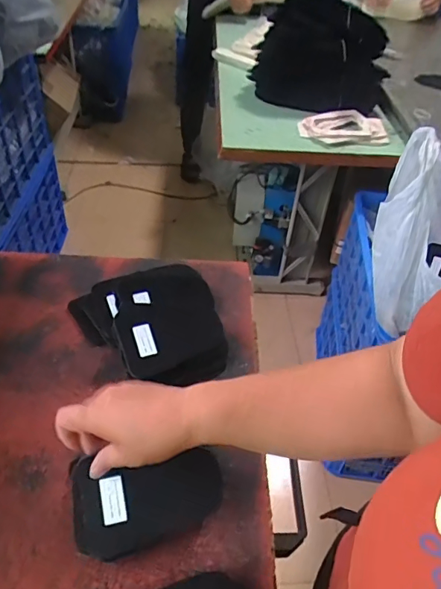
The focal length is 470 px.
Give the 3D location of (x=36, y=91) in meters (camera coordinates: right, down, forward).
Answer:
(-0.606, -0.670, 1.558)

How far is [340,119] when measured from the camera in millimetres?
1252

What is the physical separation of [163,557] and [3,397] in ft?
0.88

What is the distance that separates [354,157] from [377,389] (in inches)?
38.81

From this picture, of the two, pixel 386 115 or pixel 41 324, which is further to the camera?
pixel 386 115

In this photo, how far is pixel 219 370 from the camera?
1.990ft

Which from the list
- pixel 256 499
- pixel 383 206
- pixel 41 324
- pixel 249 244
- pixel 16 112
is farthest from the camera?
pixel 249 244

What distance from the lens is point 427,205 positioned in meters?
0.79

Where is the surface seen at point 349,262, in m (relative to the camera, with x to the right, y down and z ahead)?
(0.386, -0.097, 1.410)

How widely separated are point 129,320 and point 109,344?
50 millimetres

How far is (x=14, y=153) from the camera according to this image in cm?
144.5

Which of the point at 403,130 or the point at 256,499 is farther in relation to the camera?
the point at 403,130

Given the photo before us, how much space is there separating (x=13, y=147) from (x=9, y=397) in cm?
110.9

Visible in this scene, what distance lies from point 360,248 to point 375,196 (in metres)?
0.15

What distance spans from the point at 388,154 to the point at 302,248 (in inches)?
22.66

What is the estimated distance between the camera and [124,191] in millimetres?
2275

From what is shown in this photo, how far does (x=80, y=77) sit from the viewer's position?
225.2cm

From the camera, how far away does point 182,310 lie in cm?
62.7

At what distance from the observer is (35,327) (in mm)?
653

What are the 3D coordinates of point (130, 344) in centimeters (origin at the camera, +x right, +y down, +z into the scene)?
(-11.0, 6.1, 58.0)

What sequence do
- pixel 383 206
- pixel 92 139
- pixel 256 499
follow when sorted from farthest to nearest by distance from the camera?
pixel 92 139, pixel 383 206, pixel 256 499

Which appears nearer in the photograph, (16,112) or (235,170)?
(16,112)

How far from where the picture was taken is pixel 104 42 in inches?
92.04
